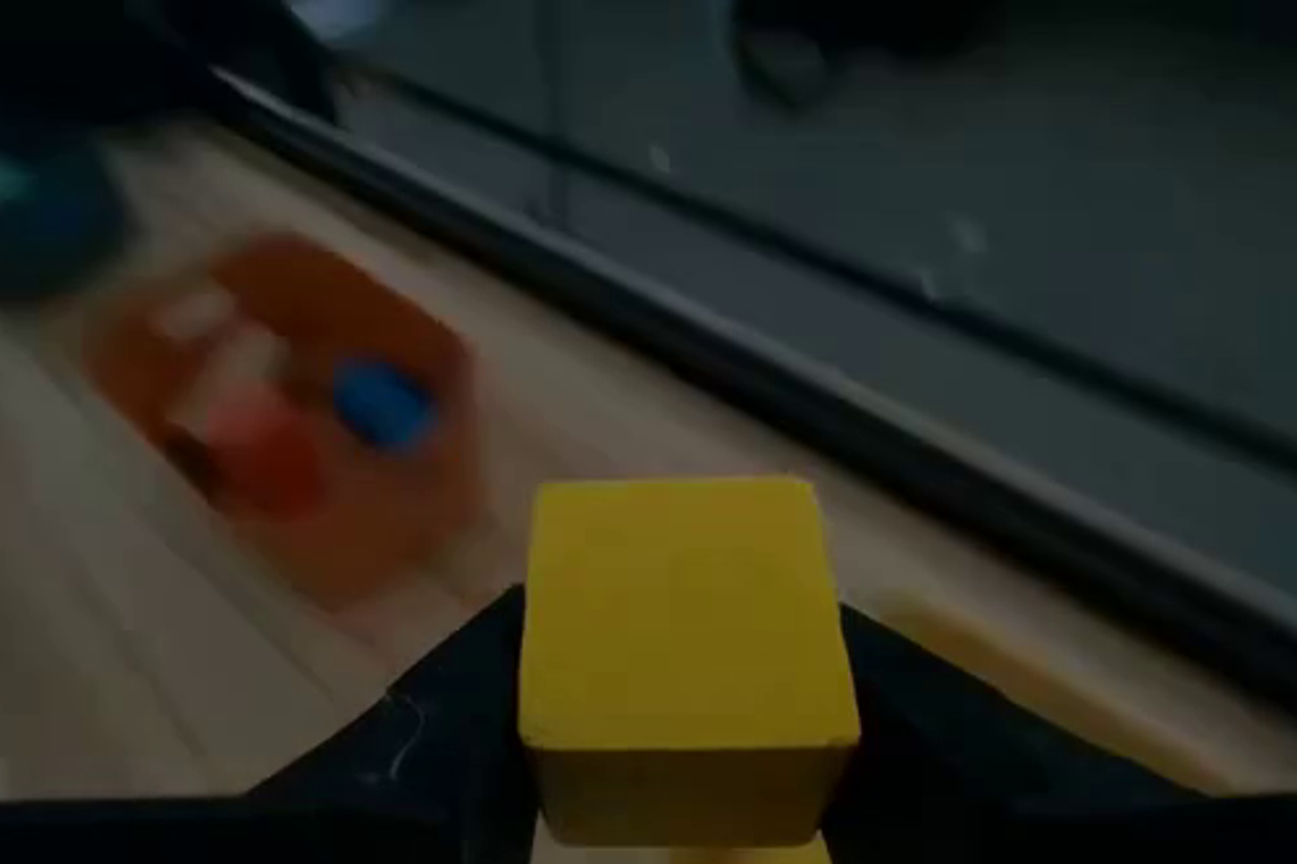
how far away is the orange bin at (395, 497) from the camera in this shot Roughly 284 mm.
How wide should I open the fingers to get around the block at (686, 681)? Roughly 31 mm.
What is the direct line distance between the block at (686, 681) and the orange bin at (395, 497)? Roughly 217 mm.
